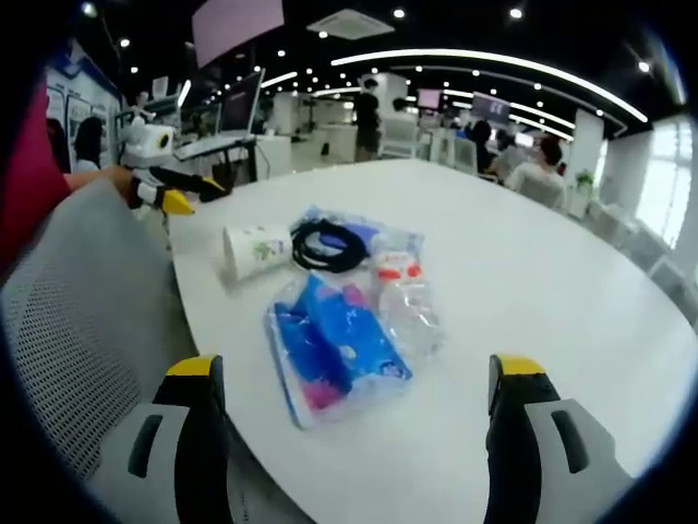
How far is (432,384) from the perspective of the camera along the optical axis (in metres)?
0.178

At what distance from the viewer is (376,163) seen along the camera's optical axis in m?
0.972

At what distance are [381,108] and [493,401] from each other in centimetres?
384.8

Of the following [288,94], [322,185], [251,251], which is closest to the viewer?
[251,251]

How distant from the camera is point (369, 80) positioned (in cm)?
288.0

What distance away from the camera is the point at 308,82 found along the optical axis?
4147mm

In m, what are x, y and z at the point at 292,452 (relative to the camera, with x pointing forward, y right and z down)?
(0.122, -0.045, 0.144)

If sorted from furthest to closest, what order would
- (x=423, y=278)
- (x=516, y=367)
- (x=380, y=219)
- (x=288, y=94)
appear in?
1. (x=288, y=94)
2. (x=380, y=219)
3. (x=423, y=278)
4. (x=516, y=367)

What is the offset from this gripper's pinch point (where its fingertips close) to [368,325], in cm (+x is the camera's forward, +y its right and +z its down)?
(9.5, 0.3, 1.2)

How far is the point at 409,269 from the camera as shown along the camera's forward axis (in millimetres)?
235

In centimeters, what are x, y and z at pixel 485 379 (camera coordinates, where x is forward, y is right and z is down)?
(17.7, 12.9, 11.9)

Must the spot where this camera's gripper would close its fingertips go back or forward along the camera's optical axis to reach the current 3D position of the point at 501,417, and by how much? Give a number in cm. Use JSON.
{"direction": "back", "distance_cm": 7.2}

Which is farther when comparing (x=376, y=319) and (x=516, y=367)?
(x=376, y=319)

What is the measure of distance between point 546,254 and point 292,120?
17.962ft

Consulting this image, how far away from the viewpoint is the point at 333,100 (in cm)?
433.3

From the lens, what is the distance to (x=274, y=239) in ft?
0.925

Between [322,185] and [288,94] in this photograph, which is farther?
[288,94]

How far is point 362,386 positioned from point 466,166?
260.5 cm

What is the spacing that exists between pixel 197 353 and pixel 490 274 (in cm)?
40.7

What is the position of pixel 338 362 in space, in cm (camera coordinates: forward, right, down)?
(16.1, -1.1, 7.8)

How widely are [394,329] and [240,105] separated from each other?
89.3cm

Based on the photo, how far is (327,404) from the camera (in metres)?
0.154

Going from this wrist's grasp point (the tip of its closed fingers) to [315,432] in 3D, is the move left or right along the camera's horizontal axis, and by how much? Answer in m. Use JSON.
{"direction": "left", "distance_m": 0.041}

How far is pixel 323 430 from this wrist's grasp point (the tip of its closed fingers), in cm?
8.5

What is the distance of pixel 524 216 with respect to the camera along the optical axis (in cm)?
59.2

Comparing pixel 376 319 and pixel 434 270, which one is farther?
pixel 434 270

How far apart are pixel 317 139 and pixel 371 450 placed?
5468 mm
